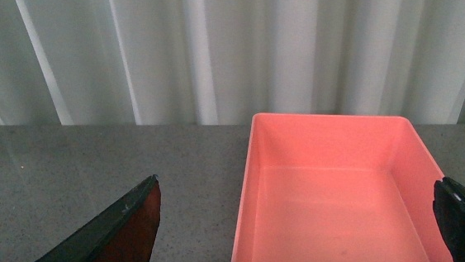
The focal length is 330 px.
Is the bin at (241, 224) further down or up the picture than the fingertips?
down
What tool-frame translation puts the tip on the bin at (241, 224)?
0.032 metres left, then 0.196 metres down, then 0.156 metres forward
